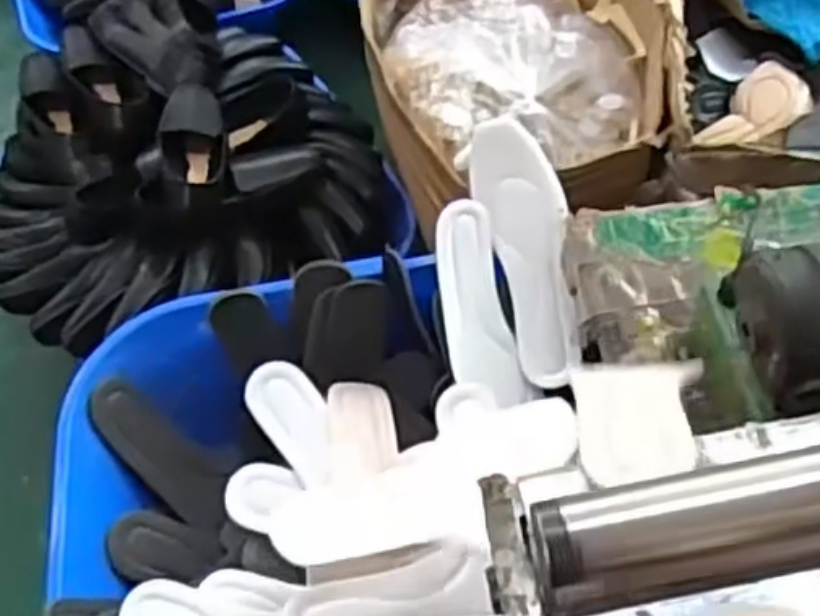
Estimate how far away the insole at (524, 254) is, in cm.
90.7
